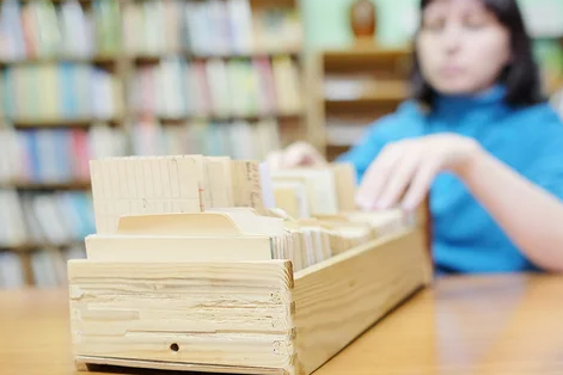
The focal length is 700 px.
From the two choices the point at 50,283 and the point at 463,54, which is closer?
the point at 463,54

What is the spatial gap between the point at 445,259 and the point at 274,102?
2354 mm

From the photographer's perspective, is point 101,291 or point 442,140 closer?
point 101,291

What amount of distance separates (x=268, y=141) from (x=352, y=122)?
522mm

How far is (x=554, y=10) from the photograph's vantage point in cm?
399

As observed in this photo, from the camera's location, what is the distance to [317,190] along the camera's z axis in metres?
0.89

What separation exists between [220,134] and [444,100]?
2172mm

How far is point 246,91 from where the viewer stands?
12.2 feet

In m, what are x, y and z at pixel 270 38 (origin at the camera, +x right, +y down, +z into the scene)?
(-0.06, -0.81, 3.78)

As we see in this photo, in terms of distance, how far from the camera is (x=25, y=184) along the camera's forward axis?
375cm

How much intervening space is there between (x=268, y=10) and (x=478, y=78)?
8.30 ft

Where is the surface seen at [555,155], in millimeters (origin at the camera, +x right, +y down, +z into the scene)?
(573, -66, 1437)

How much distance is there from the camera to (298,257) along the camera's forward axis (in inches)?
23.9

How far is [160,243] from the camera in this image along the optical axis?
59 cm

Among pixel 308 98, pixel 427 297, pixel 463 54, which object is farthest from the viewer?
pixel 308 98

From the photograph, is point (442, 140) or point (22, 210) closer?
point (442, 140)

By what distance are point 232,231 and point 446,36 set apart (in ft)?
3.37

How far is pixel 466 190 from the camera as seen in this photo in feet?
5.05

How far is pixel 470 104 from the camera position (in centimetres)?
164

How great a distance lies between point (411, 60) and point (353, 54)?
1.89 meters

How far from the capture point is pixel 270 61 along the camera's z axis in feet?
12.3

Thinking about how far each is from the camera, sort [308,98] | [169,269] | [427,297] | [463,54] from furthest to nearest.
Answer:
[308,98], [463,54], [427,297], [169,269]

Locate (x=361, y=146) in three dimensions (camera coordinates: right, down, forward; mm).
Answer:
(211, -109, 1826)
